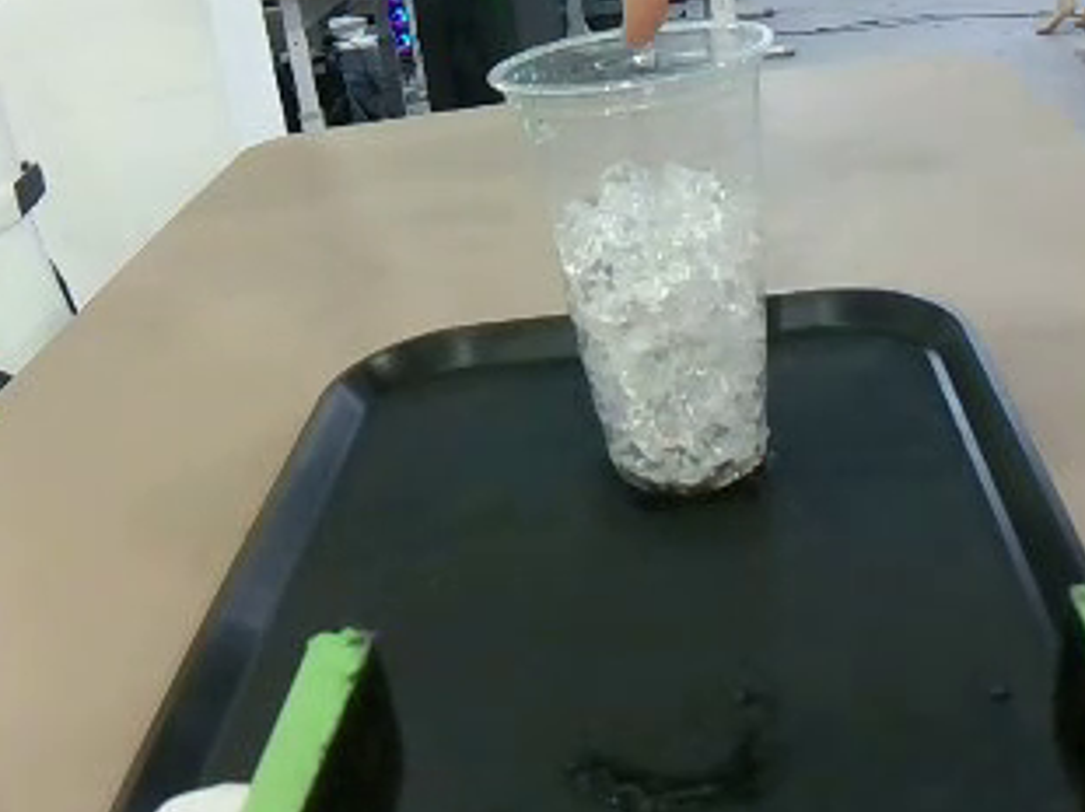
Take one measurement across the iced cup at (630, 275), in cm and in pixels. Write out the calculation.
Physical size ≈ 14.0 cm
Opposite edges: (630, 47), (630, 481)
Size in the image = 481 − 47 = 434 px
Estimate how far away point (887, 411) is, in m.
0.434
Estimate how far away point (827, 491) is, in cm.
39.4
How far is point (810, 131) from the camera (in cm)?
76.0
